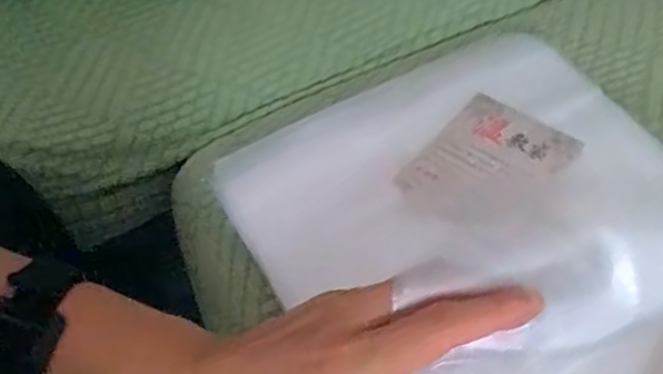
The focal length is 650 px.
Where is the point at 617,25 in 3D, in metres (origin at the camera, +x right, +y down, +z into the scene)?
(0.222, -0.125, 0.501)

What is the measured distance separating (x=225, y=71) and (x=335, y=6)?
0.104 meters

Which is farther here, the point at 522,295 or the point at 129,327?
the point at 129,327

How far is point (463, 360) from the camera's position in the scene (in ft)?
1.016

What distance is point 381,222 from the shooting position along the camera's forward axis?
1.297 feet

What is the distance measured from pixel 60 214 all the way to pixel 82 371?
0.757ft

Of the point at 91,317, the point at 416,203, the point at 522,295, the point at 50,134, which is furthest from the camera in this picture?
the point at 50,134

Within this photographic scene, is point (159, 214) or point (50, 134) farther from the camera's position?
point (159, 214)

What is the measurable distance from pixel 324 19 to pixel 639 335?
0.326 m

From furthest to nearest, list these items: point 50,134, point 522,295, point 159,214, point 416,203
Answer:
point 159,214 → point 50,134 → point 416,203 → point 522,295

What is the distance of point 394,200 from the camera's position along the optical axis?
0.401 m

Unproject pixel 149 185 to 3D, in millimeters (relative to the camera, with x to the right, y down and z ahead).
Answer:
(-141, -1, 503)

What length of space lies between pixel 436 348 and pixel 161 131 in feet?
0.962

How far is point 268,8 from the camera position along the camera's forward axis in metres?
0.512

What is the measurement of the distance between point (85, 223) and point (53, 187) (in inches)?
1.86

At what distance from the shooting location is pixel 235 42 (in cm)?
49.7

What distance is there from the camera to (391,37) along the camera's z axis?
51.9 cm

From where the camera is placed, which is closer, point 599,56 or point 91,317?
point 91,317

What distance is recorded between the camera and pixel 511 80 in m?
0.451

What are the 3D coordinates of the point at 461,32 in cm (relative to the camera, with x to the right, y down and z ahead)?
(10.6, -12.5, 52.7)

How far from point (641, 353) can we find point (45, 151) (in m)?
0.402

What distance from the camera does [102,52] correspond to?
1.627 feet

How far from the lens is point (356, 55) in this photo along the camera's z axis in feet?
1.682
